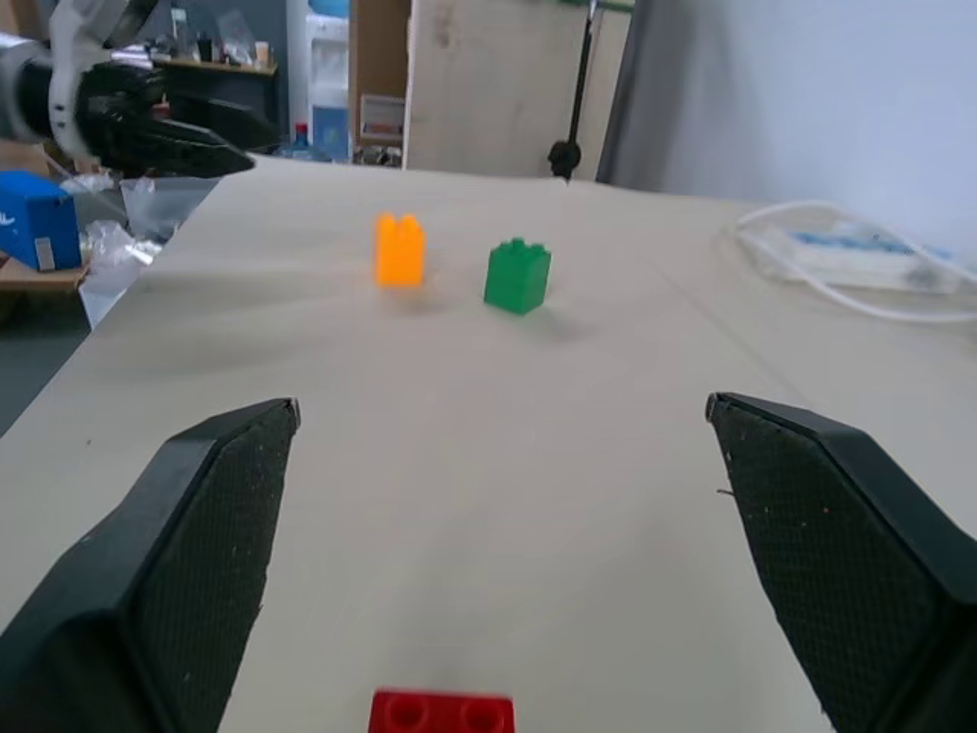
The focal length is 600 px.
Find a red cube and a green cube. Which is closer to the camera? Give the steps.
Red cube: at (402, 710), depth: about 13.2 cm
Green cube: at (516, 278), depth: about 39.7 cm
Depths: 13.2 < 39.7
Closer: red cube
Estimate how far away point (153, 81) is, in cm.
35.7
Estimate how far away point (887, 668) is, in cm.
6.2
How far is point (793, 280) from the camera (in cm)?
53.4
